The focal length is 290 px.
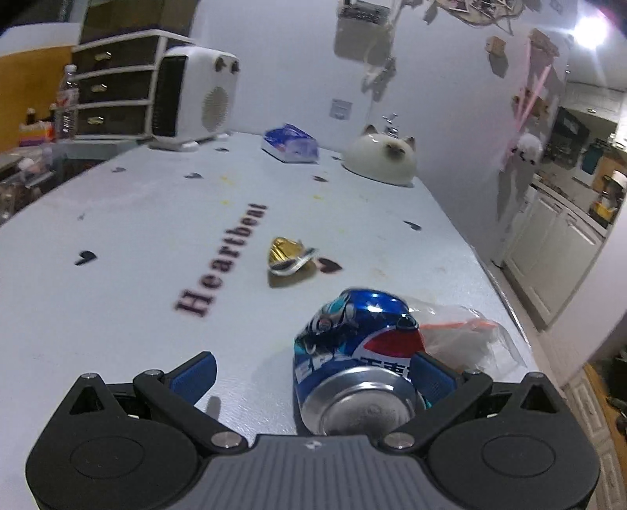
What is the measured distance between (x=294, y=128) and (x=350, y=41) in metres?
0.347

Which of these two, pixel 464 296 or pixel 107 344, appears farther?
pixel 464 296

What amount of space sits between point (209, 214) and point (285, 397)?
253mm

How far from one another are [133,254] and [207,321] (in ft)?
0.388

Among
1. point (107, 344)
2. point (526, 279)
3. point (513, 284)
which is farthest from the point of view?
point (513, 284)

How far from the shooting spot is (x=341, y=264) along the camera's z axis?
0.315 meters

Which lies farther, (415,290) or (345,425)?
(415,290)

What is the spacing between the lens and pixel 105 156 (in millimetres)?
509

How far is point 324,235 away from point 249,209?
4.14 inches

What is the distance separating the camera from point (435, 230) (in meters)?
0.474

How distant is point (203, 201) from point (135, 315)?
0.216 m

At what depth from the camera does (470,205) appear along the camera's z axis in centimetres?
82.3

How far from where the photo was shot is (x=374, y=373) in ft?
0.415

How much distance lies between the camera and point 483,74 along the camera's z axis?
0.568 metres

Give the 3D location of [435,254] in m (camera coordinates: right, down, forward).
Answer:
(0.176, -0.048, 0.396)

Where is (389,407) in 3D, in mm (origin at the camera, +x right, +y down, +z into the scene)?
(34, 54, 121)

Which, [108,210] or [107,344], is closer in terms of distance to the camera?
[107,344]

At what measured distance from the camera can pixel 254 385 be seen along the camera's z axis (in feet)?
0.587

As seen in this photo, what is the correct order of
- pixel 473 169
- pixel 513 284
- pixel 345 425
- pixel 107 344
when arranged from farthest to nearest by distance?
1. pixel 513 284
2. pixel 473 169
3. pixel 107 344
4. pixel 345 425

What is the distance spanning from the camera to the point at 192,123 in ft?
1.676

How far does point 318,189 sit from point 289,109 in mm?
413

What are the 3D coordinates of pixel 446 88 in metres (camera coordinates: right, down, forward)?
(0.376, -0.560, 0.623)

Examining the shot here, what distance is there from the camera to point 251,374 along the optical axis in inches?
7.26
